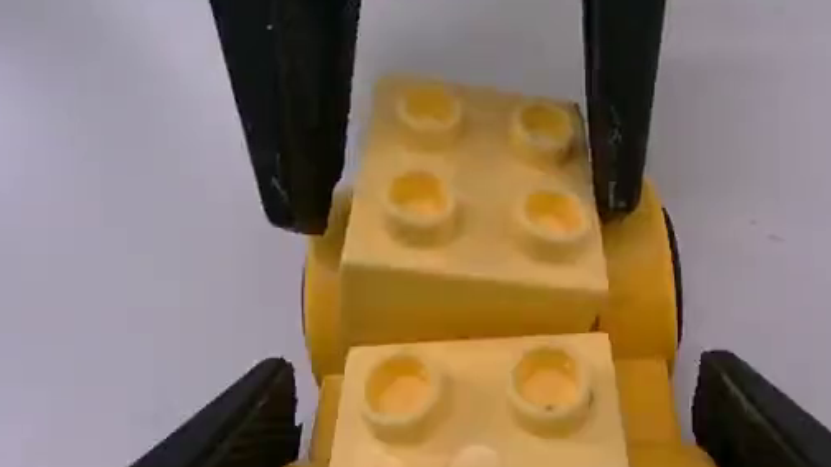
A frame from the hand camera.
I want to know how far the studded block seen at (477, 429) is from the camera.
0.07 meters
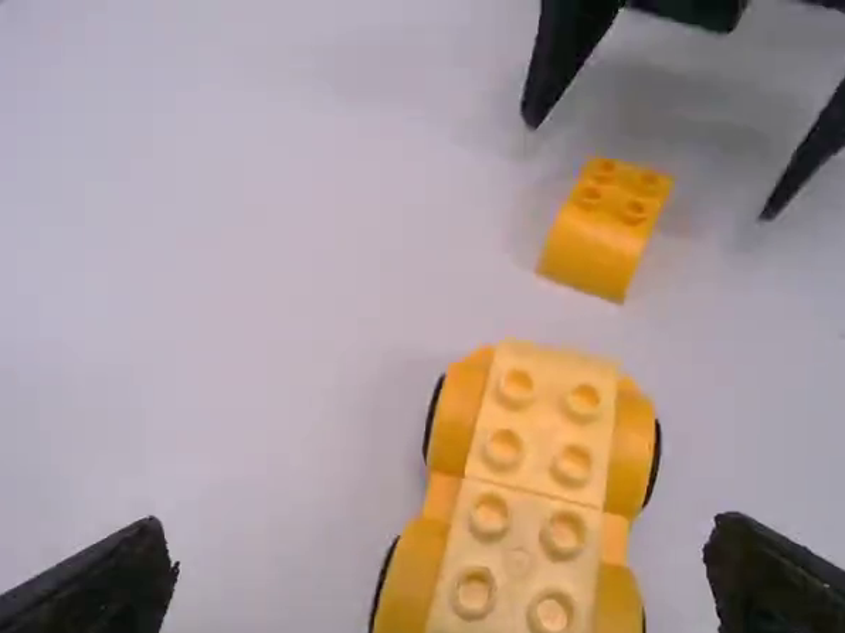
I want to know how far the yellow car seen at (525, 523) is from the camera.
0.12 meters
